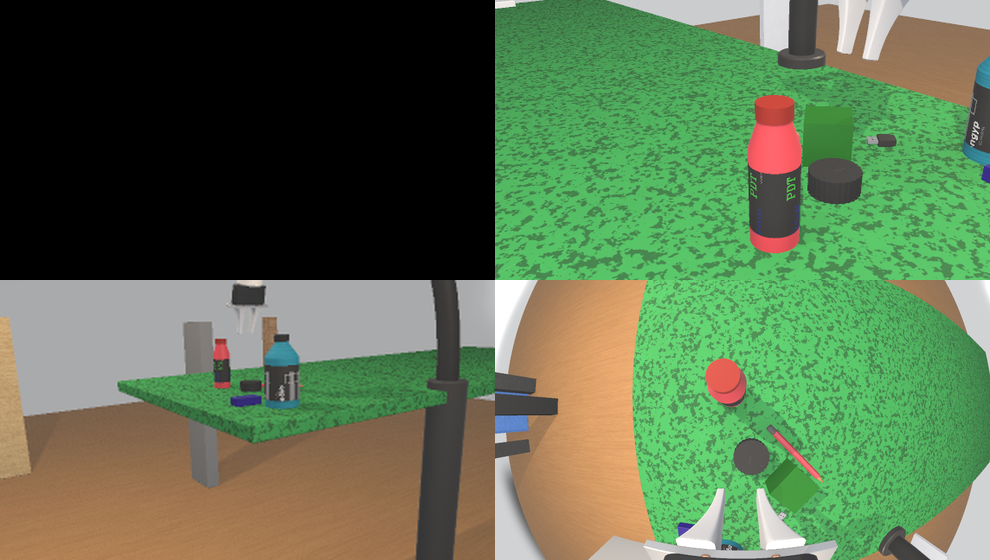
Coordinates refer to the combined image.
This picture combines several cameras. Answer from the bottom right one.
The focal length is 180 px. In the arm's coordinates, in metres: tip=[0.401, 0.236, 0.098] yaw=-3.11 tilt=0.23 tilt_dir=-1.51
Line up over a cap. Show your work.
Cap: pixel (751, 457)
Spot straight below the gripper: (741, 460)
Error right in the picture ≈ 0.014 m
Error up in the picture ≈ 0.006 m
Picture right, in the arm's axes = (cos(yaw), sin(yaw)) = (cos(-3.11), sin(-3.11)) = (-1.000, -0.032)
Picture up, in the arm's axes = (-sin(yaw), cos(yaw)) = (0.032, -1.000)
Move = error right × picture right + error up × picture up = 0.014 × (-1.000, -0.032) + 0.006 × (0.032, -1.000) = (-0.014, -0.006) m
Target = tip + move = (0.401, 0.236) + (-0.014, -0.006) = (0.387, 0.230) m
Distance to move = √((-0.014)² + (-0.006)²) = 0.015 m
Lined up before moving (within 0.02 m)? 0.015 < 0.02, so yes
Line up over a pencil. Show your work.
Pencil: pixel (793, 452)
Spot straight below the gripper: (741, 460)
Error right in the picture ≈ 0.079 m
Error up in the picture ≈ 0.007 m
Picture right, in the arm's axes = (cos(yaw), sin(yaw)) = (cos(-3.11), sin(-3.11)) = (-1.000, -0.032)
Picture up, in the arm's axes = (-sin(yaw), cos(yaw)) = (0.032, -1.000)
Move = error right × picture right + error up × picture up = 0.079 × (-1.000, -0.032) + 0.007 × (0.032, -1.000) = (-0.079, -0.010) m
Target = tip + move = (0.401, 0.236) + (-0.079, -0.010) = (0.322, 0.226) m
Distance to move = √((-0.079)² + (-0.010)²) = 0.080 m
Lined up before moving (within 0.02 m)? 0.080 ≥ 0.02, so no
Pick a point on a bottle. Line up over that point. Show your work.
Bottle: pixel (725, 382)
Spot straight below the gripper: (741, 460)
Error right in the picture ≈ -0.013 m
Error up in the picture ≈ 0.092 m
Picture right, in the arm's axes = (cos(yaw), sin(yaw)) = (cos(-3.11), sin(-3.11)) = (-1.000, -0.032)
Picture up, in the arm's axes = (-sin(yaw), cos(yaw)) = (0.032, -1.000)
Move = error right × picture right + error up × picture up = -0.013 × (-1.000, -0.032) + 0.092 × (0.032, -1.000) = (0.016, -0.092) m
Target = tip + move = (0.401, 0.236) + (0.016, -0.092) = (0.417, 0.144) m
Distance to move = √(0.016² + (-0.092)²) = 0.093 m
Lined up before moving (within 0.02 m)? 0.093 ≥ 0.02, so no
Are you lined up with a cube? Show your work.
Cube: pixel (790, 485)
Spot straight below the gripper: (741, 460)
Error right in the picture ≈ 0.066 m
Error up in the picture ≈ -0.030 m
Picture right, in the arm's axes = (cos(yaw), sin(yaw)) = (cos(-3.11), sin(-3.11)) = (-1.000, -0.032)
Picture up, in the arm's axes = (-sin(yaw), cos(yaw)) = (0.032, -1.000)
Move = error right × picture right + error up × picture up = 0.066 × (-1.000, -0.032) + (-0.030) × (0.032, -1.000) = (-0.067, 0.028) m
Target = tip + move = (0.401, 0.236) + (-0.067, 0.028) = (0.334, 0.264) m
Distance to move = √((-0.067)² + 0.028²) = 0.073 m
Lined up (within 0.02 m)? 0.073 ≥ 0.02, so no
